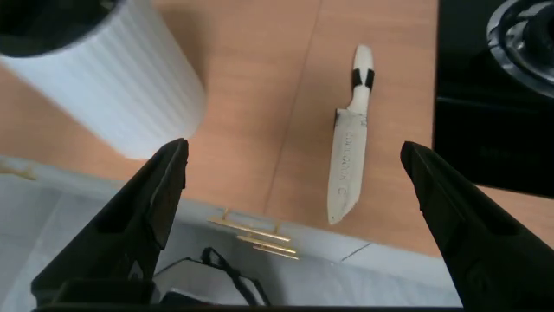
Operator: Is the spot at pixel (534, 211) out past 20 inches from the camera? (yes/no)
Robot: no
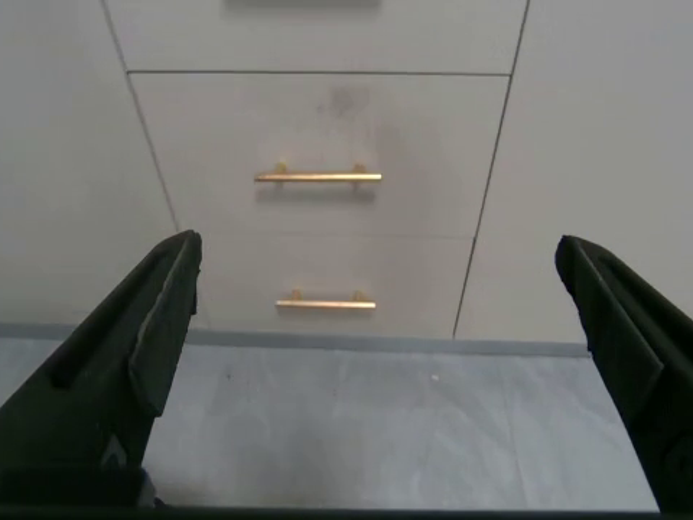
Operator: Is the spot at pixel (435, 61) out past 40 inches from the camera? (yes/no)
Robot: no
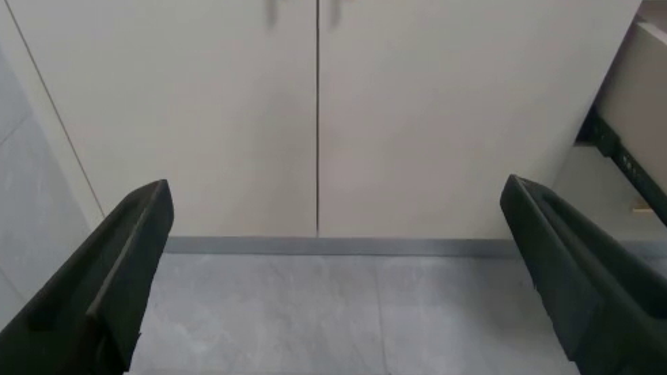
Operator: Is the spot at pixel (129, 48) out past 10 inches from the camera? (yes/no)
Robot: yes
